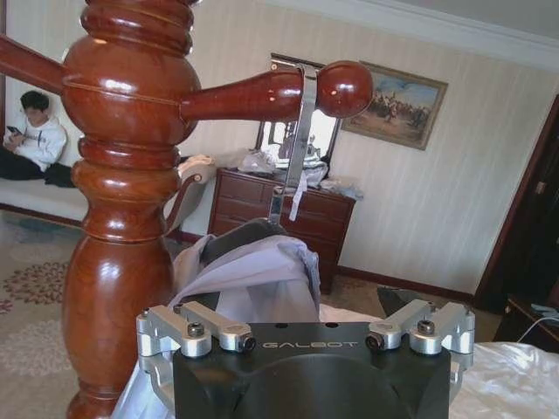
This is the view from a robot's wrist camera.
<question>Which is at a greater distance from the camera, pixel (58,302) or the red wooden coat stand located at (122,200)?
a: pixel (58,302) b: the red wooden coat stand located at (122,200)</question>
<answer>a</answer>
<question>Estimate depth: pixel (30,290).
a: 66.4 ft b: 15.1 ft c: 7.2 ft d: 31.6 ft</question>
<answer>c</answer>
<question>Quick one: depth of pixel (69,332)?
a: 4.5 ft b: 1.5 ft c: 0.8 ft d: 2.6 ft</question>
<answer>c</answer>
<question>how far away is pixel (432,131) from the camera in this shot
a: 4.8 ft b: 10.5 ft c: 23.0 ft</question>
<answer>b</answer>
<question>Tell me how far into the scene pixel (486,69) sits, measured from the camera.
a: 10.0 ft b: 4.8 ft c: 42.6 ft d: 20.6 ft</question>
<answer>a</answer>
